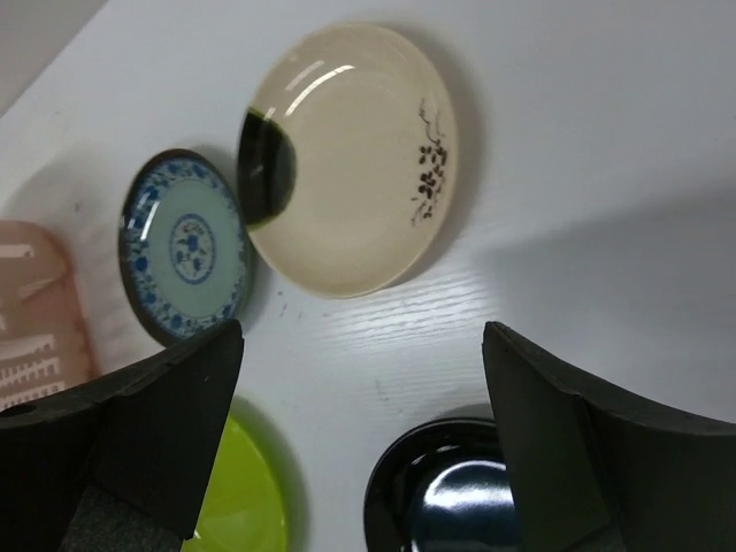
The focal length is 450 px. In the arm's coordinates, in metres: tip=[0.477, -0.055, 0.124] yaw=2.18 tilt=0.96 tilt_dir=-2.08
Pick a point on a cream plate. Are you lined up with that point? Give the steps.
Cream plate: at (349, 155)
Going straight down, the gripper lands at: (472, 302)
Gap right in the picture ≈ -0.076 m
Gap up in the picture ≈ 0.083 m
Picture right, in the arm's axes = (cos(yaw), sin(yaw)) = (cos(2.18), sin(2.18)) = (-0.572, 0.820)
Picture up, in the arm's axes = (-sin(yaw), cos(yaw)) = (-0.820, -0.572)
Move = gap right * picture right + gap up * picture up = -0.076 * (-0.572, 0.820) + 0.083 * (-0.820, -0.572) = (-0.025, -0.110) m
New position = tip + move = (0.477, -0.055) + (-0.025, -0.110) = (0.452, -0.165) m
Length of the move = sqrt((-0.025)^2 + (-0.110)^2) = 0.113 m
Lined up (within 0.02 m)? 0.113 >= 0.02, so no
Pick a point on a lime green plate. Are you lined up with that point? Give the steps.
Lime green plate: at (242, 516)
Going straight down, the gripper lands at: (472, 302)
Gap right in the picture ≈ -0.171 m
Gap up in the picture ≈ -0.168 m
Picture right, in the arm's axes = (cos(yaw), sin(yaw)) = (cos(2.18), sin(2.18)) = (-0.572, 0.820)
Picture up, in the arm's axes = (-sin(yaw), cos(yaw)) = (-0.820, -0.572)
Move = gap right * picture right + gap up * picture up = -0.171 * (-0.572, 0.820) + (-0.168) * (-0.820, -0.572) = (0.236, -0.044) m
New position = tip + move = (0.477, -0.055) + (0.236, -0.044) = (0.713, -0.099) m
Length of the move = sqrt(0.236^2 + (-0.044)^2) = 0.240 m
Lined up (within 0.02 m)? 0.240 >= 0.02, so no
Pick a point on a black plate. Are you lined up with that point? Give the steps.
Black plate: at (438, 495)
Going straight down, the gripper lands at: (472, 302)
Gap right in the picture ≈ -0.016 m
Gap up in the picture ≈ -0.106 m
Picture right, in the arm's axes = (cos(yaw), sin(yaw)) = (cos(2.18), sin(2.18)) = (-0.572, 0.820)
Picture up, in the arm's axes = (-sin(yaw), cos(yaw)) = (-0.820, -0.572)
Move = gap right * picture right + gap up * picture up = -0.016 * (-0.572, 0.820) + (-0.106) * (-0.820, -0.572) = (0.096, 0.048) m
New position = tip + move = (0.477, -0.055) + (0.096, 0.048) = (0.573, -0.007) m
Length of the move = sqrt(0.096^2 + 0.048^2) = 0.107 m
Lined up (within 0.02 m)? 0.107 >= 0.02, so no
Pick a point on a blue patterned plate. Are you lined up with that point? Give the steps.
Blue patterned plate: at (185, 250)
Going straight down, the gripper lands at: (472, 302)
Gap right in the picture ≈ -0.230 m
Gap up in the picture ≈ 0.027 m
Picture right, in the arm's axes = (cos(yaw), sin(yaw)) = (cos(2.18), sin(2.18)) = (-0.572, 0.820)
Picture up, in the arm's axes = (-sin(yaw), cos(yaw)) = (-0.820, -0.572)
Move = gap right * picture right + gap up * picture up = -0.230 * (-0.572, 0.820) + 0.027 * (-0.820, -0.572) = (0.109, -0.204) m
New position = tip + move = (0.477, -0.055) + (0.109, -0.204) = (0.586, -0.259) m
Length of the move = sqrt(0.109^2 + (-0.204)^2) = 0.231 m
Lined up (within 0.02 m)? 0.231 >= 0.02, so no
